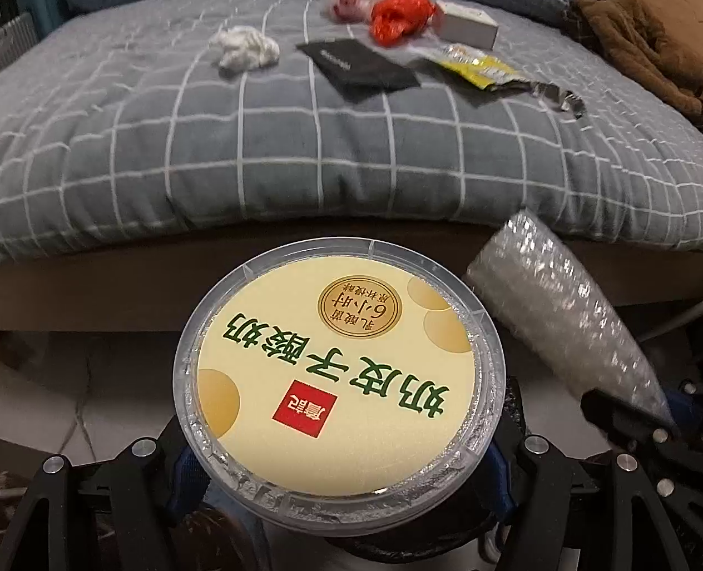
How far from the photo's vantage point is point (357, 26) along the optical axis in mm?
319

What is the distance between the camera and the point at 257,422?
72mm

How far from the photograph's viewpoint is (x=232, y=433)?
0.07 m

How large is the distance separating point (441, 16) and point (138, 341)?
2.570ft

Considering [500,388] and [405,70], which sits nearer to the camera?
[500,388]

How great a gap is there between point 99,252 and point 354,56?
0.27m

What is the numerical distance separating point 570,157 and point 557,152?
0.059 feet

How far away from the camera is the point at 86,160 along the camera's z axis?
0.18m

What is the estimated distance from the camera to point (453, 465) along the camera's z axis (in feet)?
0.22

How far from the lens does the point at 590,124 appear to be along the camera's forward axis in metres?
0.25

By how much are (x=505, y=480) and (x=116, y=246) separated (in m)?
0.31

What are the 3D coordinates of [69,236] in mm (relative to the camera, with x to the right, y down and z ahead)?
(-217, -40, 196)

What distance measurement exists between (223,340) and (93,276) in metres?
0.29

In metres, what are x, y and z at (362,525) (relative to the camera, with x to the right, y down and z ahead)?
(0.003, 0.051, 0.060)

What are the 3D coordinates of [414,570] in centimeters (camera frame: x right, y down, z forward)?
(12.1, 51.4, 45.4)

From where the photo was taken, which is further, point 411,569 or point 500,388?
point 411,569

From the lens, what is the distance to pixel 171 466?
6.6 cm

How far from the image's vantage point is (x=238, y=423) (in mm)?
71

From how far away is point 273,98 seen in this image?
19.9 cm

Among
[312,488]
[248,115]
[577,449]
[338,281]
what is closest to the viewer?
[312,488]

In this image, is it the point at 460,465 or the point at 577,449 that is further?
the point at 577,449

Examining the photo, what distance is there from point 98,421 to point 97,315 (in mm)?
365

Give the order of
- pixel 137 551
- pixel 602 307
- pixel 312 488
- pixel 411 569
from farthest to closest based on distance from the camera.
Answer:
pixel 411 569 → pixel 602 307 → pixel 312 488 → pixel 137 551
